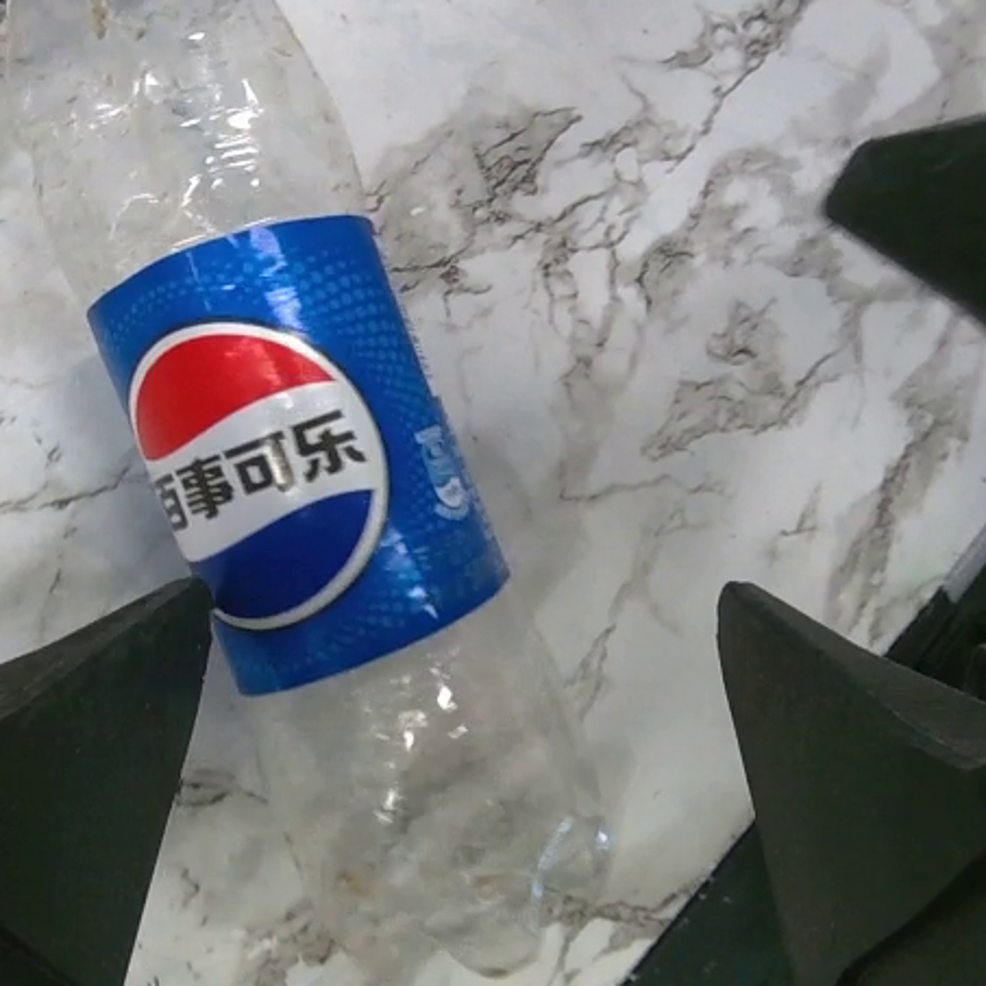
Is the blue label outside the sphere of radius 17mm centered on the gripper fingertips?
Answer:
Yes
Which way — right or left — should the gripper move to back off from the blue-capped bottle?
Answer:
Right
